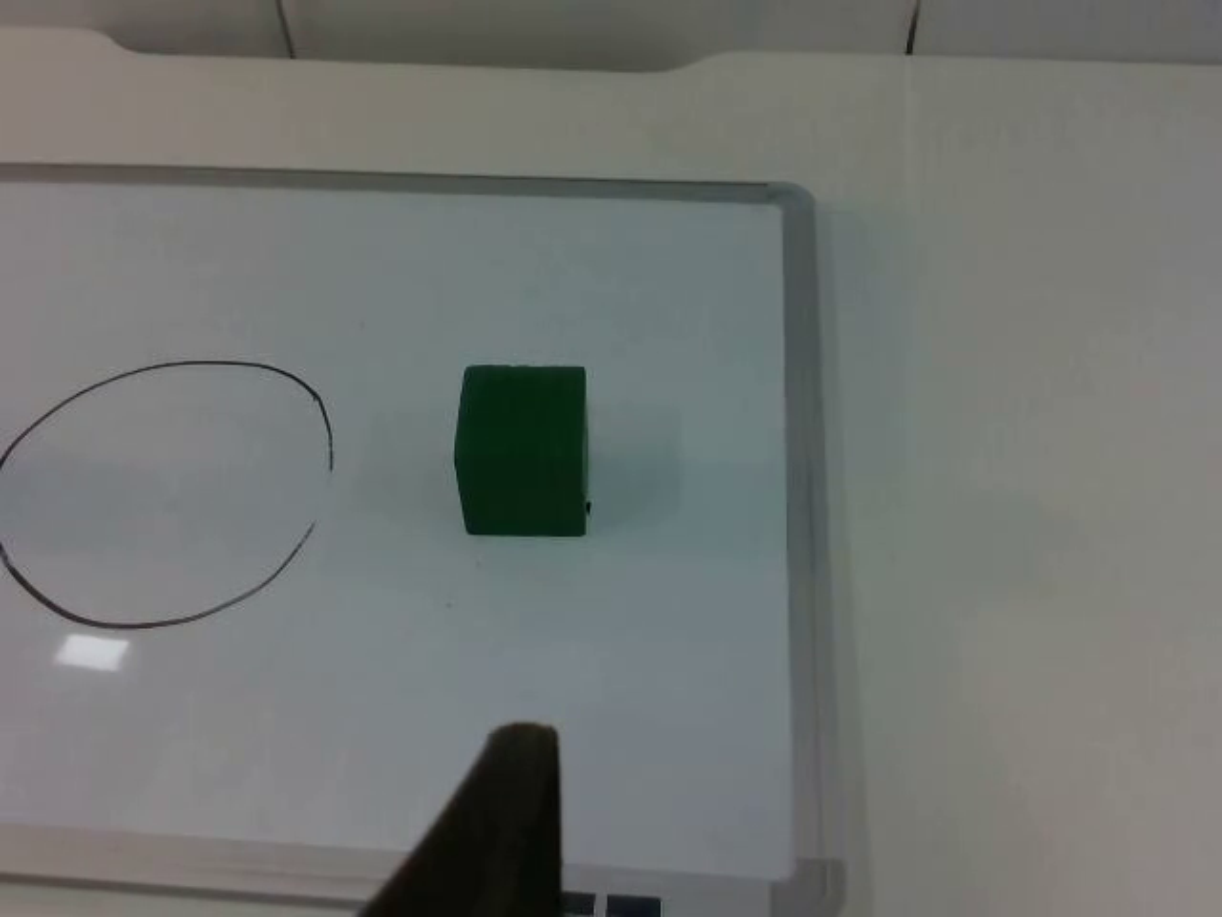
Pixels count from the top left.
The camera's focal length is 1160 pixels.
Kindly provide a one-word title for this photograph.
Whiteboard
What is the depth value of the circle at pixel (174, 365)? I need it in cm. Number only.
54.2
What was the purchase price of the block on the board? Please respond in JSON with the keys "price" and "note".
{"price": null, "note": "The price cannot be determined from the photo."}
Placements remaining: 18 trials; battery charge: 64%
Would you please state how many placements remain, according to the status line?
18 trials
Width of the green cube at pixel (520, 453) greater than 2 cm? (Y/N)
Y.
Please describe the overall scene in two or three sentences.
A whiteboard with a grey frame lies on a pale surface, with a green block resting on it. To the left of the block, a rough, incomplete circle has been drawn in a dark line. A dark, blurred pointed shape, probably part of the gripper, intrudes from the bottom edge.
